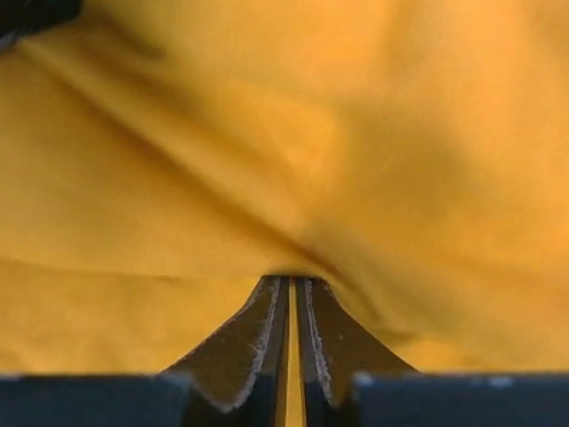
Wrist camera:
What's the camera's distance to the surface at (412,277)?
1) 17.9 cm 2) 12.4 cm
2) 12.4 cm
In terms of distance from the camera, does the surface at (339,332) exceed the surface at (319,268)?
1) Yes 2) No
2) No
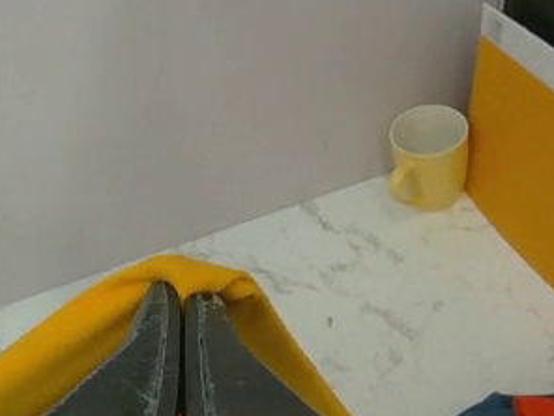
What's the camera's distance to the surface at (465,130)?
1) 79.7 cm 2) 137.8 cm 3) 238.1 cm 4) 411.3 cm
1) 79.7 cm
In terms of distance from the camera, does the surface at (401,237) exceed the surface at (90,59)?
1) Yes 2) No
1) Yes
